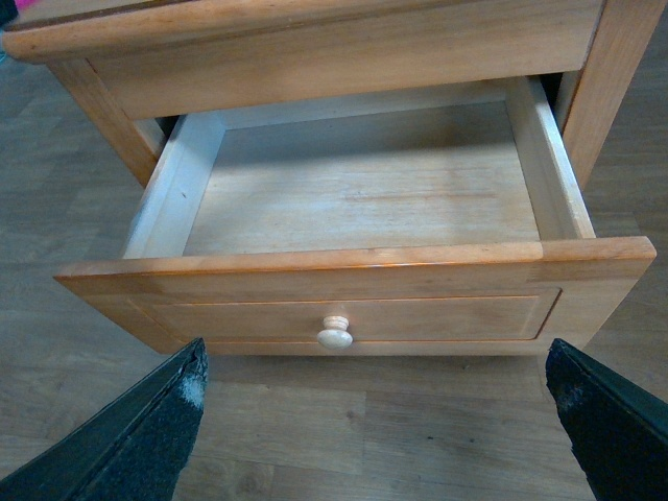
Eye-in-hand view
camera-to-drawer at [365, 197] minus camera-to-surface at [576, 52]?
How much farther the drawer at [365, 197] is than the surface at [576, 52] from the camera: 123 mm.
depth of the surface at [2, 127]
In this image, the depth of the surface at [2, 127] is roughly 1238 mm.
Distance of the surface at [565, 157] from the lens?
Looking through the camera, the surface at [565, 157] is about 303 mm away.
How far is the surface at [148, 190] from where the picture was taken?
As far as I can tell, the surface at [148, 190] is 363 mm from the camera.
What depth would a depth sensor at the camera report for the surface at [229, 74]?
The surface at [229, 74] appears at a camera distance of 320 mm.
